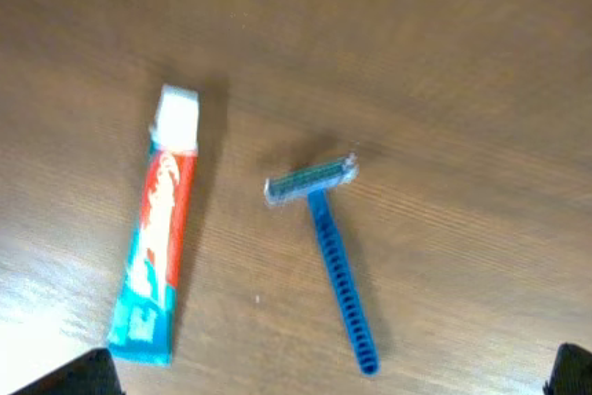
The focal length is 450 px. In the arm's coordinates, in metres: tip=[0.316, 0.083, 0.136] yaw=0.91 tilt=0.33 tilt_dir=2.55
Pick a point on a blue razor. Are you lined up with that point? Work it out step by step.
Blue razor: at (307, 183)
Going straight down, the gripper lands at: (343, 244)
Gap right in the picture ~ -0.017 m
Gap up in the picture ~ 0.032 m
Picture right, in the arm's axes = (cos(yaw), sin(yaw)) = (cos(0.91), sin(0.91)) = (0.614, 0.790)
Picture up, in the arm's axes = (-sin(yaw), cos(yaw)) = (-0.790, 0.614)
Move = gap right * picture right + gap up * picture up = -0.017 * (0.614, 0.790) + 0.032 * (-0.790, 0.614) = (-0.036, 0.006) m
Target = tip + move = (0.316, 0.083) + (-0.036, 0.006) = (0.280, 0.089) m
Distance to move = sqrt((-0.036)**2 + 0.006**2) = 0.036 m
Lined up (within 0.02 m)? 0.036 >= 0.02, so no
